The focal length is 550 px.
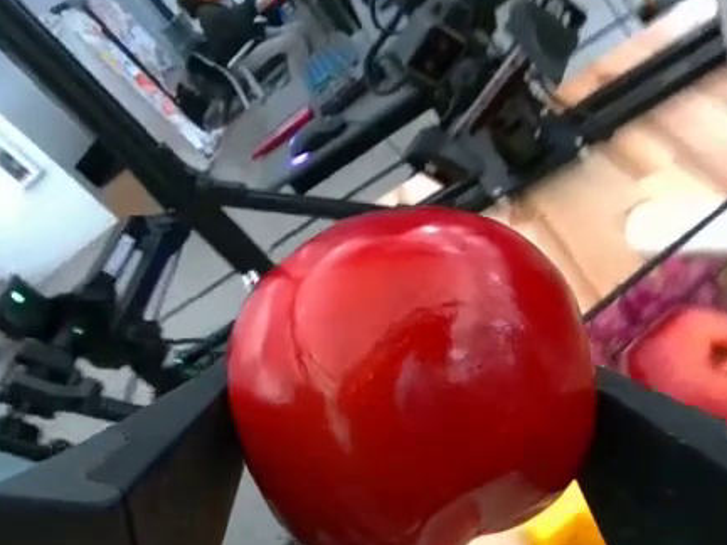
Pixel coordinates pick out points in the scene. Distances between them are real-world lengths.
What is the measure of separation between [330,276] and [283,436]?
0.078ft

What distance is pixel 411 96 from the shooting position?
3.203 feet

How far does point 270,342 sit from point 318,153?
0.96 m

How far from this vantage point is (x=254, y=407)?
0.08 metres

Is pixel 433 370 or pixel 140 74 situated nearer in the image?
pixel 433 370

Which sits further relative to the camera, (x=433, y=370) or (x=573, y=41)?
(x=573, y=41)

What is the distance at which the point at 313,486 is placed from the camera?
0.251ft

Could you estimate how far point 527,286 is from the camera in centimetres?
8.0

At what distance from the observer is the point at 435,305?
7.5cm

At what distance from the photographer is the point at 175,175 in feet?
2.09

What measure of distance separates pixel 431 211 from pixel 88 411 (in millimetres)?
648

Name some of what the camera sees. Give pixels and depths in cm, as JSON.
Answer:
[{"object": "red apple", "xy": [411, 387], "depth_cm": 7.3}]

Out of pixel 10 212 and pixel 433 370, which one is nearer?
pixel 433 370

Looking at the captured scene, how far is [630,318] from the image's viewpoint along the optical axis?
0.42 m

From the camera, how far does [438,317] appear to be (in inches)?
2.93

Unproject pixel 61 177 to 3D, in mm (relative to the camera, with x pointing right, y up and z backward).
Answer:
(-2901, 912, -5193)

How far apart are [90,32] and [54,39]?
17.547ft

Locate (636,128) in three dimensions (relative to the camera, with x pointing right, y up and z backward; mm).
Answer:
(316, 166, -631)
